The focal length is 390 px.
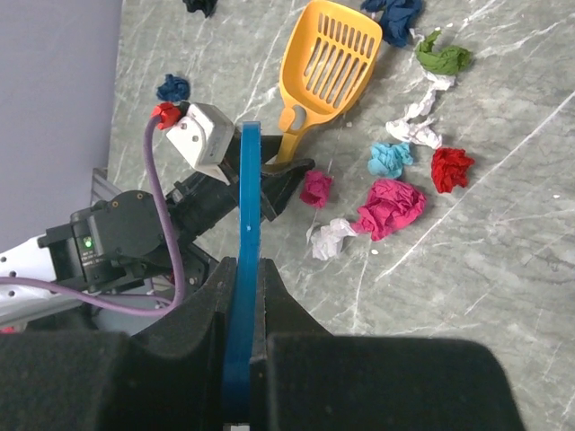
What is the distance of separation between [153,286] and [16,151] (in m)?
0.35

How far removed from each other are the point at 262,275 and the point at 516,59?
32.6 centimetres

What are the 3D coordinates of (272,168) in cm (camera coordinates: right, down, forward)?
(-1.7, -5.0, 41.5)

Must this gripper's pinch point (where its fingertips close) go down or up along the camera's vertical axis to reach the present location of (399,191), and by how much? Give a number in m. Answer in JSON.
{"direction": "up", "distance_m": 0.041}

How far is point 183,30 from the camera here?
22.93 inches

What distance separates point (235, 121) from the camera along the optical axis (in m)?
0.54

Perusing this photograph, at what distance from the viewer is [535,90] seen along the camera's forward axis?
32.7cm

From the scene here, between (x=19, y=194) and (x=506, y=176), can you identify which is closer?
(x=506, y=176)

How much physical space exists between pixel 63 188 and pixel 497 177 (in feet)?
2.51

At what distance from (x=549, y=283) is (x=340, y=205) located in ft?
0.69

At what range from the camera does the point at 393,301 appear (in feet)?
1.40

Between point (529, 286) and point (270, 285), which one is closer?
point (270, 285)

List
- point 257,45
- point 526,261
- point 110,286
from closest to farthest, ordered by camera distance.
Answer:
point 526,261, point 110,286, point 257,45

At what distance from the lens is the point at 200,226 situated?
0.40 metres

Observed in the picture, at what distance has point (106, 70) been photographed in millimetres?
738

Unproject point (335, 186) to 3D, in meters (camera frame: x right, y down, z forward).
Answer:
(0.054, -0.034, 0.454)

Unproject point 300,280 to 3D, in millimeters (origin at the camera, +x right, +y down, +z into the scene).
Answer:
(16, 84, 504)

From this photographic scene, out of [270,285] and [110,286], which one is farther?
[110,286]

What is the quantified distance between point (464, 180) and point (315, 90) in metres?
0.19

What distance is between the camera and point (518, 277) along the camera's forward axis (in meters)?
0.35

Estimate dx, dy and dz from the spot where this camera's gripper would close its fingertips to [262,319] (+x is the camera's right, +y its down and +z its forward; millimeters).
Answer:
(9, 5, -62)

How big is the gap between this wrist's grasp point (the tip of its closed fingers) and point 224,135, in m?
0.20

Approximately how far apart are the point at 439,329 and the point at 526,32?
10.94 inches

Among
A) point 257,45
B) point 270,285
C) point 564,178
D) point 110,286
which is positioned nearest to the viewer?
point 270,285

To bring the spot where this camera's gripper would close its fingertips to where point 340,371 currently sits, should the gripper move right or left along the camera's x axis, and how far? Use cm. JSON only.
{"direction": "right", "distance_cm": 1.9}

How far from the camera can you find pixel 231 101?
54.0 cm

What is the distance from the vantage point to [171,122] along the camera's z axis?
1.082 ft
